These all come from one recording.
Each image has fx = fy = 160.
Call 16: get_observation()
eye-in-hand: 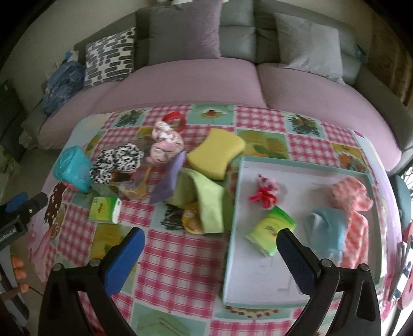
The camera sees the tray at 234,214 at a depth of 0.22 m.
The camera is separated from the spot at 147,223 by 0.25 m.
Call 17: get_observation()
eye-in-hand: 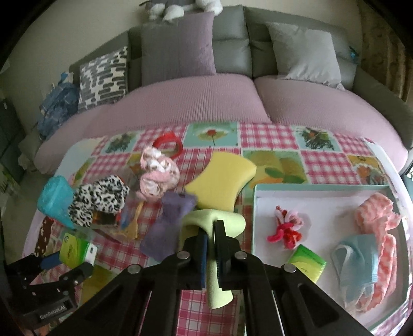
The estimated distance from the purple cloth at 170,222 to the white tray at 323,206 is 0.22 m.
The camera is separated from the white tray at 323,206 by 0.19 m.
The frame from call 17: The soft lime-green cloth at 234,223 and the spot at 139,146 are 0.30 m apart.
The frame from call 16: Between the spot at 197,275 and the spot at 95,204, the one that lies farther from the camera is the spot at 95,204.
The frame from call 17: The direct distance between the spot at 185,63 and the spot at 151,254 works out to 0.79 m.
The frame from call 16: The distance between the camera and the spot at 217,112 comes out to 0.38 m.
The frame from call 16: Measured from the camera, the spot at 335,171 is 0.24 m away.
